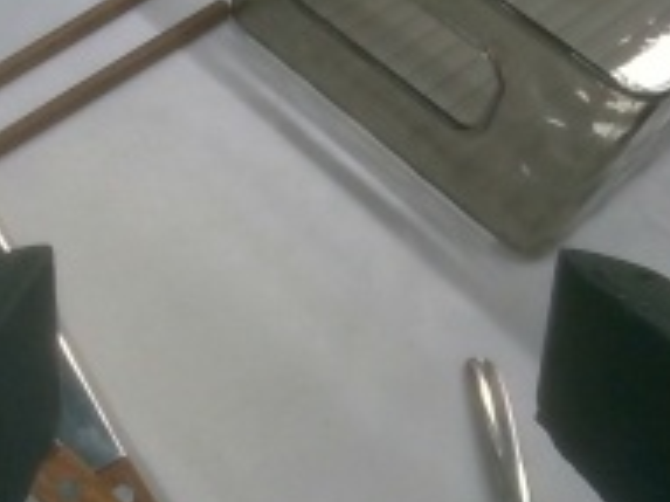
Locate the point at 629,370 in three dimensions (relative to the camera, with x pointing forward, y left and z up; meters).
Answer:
(0.089, -0.032, -0.013)

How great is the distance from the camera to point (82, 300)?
221 mm

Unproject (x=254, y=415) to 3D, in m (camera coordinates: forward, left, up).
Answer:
(0.210, 0.023, -0.046)

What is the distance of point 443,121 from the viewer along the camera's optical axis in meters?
0.24

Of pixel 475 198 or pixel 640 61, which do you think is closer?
pixel 475 198

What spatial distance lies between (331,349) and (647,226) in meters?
0.12

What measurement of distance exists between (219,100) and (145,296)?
8.4 cm

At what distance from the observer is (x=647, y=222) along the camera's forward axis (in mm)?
268

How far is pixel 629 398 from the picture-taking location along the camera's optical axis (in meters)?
0.09

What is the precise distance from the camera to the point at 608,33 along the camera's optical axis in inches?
12.40

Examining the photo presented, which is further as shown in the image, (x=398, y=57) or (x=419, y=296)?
(x=398, y=57)

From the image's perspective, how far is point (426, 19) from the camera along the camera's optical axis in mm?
304

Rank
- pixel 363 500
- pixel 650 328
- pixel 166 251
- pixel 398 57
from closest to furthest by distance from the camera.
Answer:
pixel 650 328 → pixel 363 500 → pixel 166 251 → pixel 398 57

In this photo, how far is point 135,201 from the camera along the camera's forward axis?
24.2 cm

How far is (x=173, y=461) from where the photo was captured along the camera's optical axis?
0.20 metres

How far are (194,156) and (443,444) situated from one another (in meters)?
0.12

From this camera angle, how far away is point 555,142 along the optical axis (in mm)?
213

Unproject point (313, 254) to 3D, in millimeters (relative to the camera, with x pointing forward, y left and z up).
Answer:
(242, 7, -1)

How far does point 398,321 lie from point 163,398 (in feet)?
0.24

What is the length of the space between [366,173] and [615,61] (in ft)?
0.38

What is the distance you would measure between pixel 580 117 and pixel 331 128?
0.304 ft

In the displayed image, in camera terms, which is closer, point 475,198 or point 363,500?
point 363,500

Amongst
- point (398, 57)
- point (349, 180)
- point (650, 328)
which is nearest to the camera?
point (650, 328)
